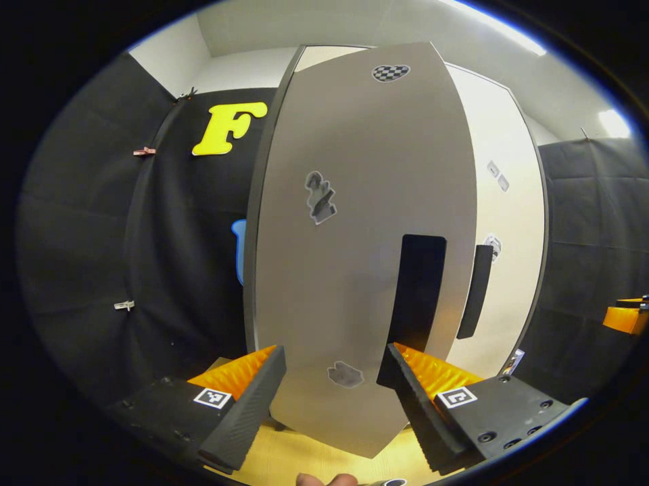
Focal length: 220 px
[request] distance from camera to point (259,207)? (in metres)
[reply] The depth is 0.290 metres.
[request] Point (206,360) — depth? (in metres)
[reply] 0.771 metres or so.
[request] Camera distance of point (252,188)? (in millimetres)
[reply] Close to 298 millimetres.
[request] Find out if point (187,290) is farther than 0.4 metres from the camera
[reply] Yes
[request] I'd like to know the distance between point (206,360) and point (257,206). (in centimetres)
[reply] They're about 96.4 centimetres apart.
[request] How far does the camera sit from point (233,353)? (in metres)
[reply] That's 0.792 metres.
